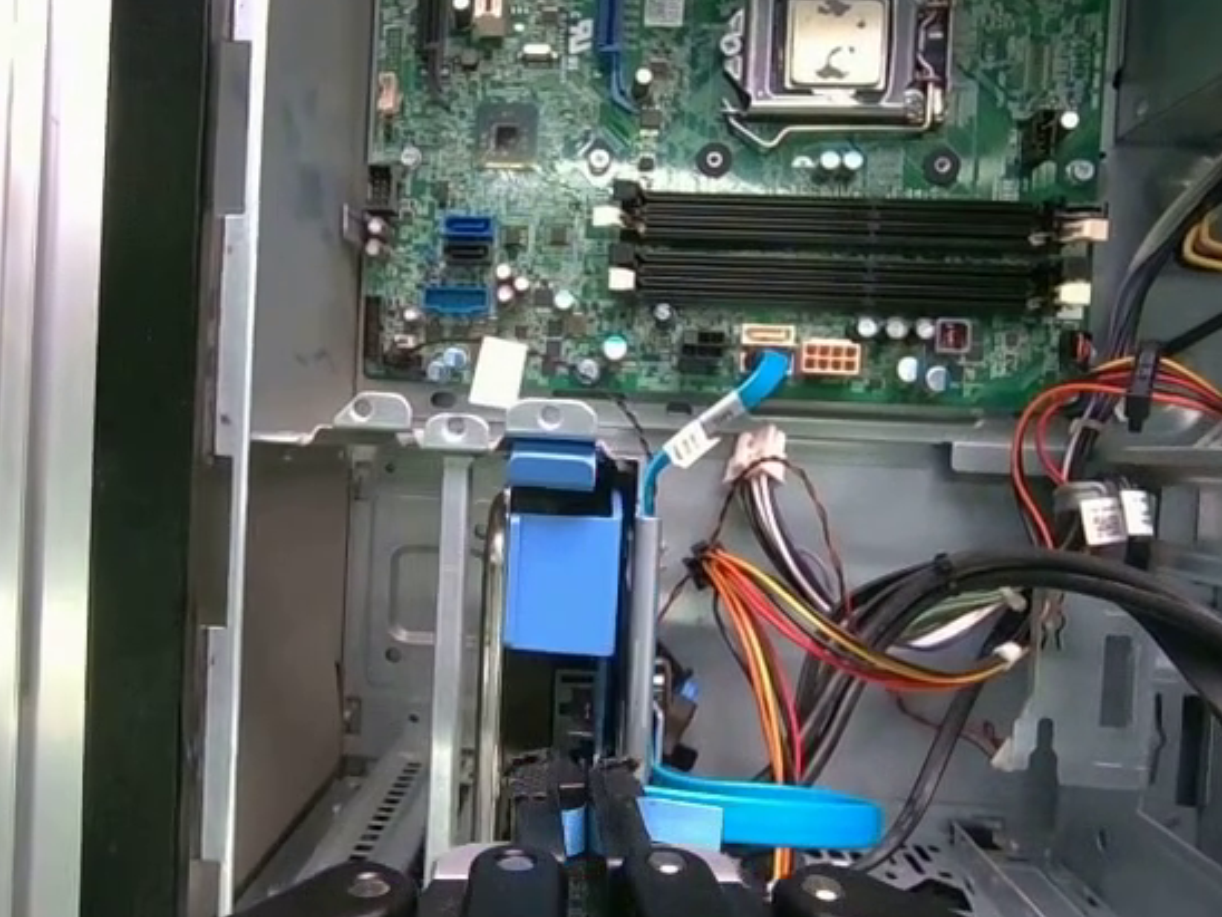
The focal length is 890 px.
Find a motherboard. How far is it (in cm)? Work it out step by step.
Location: (681, 148)
Opposite edges: (372, 140), (1100, 165)
Size in pixels = √((1100 - 372)² + (165 - 140)²) = 728 px
True size ≈ 24.9 cm
Depth = focal length × true size / size in pixels = 890 × 24.9 / 728 = 30.4 cm
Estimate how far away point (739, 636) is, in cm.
25.4
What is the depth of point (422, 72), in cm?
31.4
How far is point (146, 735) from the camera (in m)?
0.161
